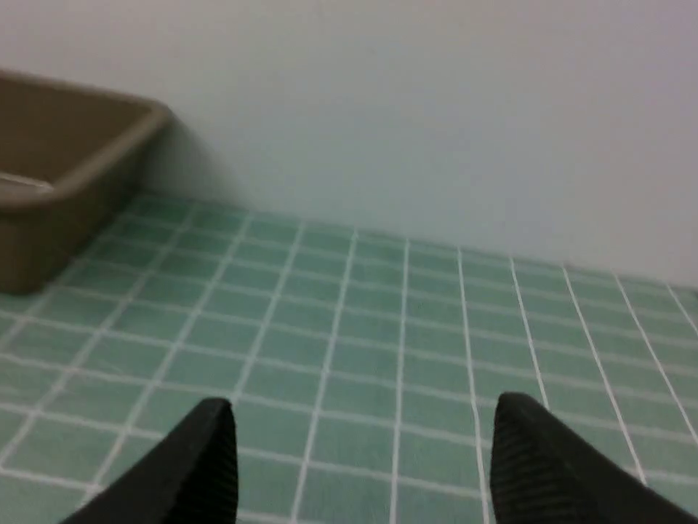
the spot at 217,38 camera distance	51.5 cm
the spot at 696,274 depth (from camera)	57.5 cm
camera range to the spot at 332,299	40.2 cm
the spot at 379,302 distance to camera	40.9 cm
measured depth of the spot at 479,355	37.8 cm
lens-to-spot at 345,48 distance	51.6 cm
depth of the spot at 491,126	53.3 cm
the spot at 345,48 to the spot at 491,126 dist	13.2 cm
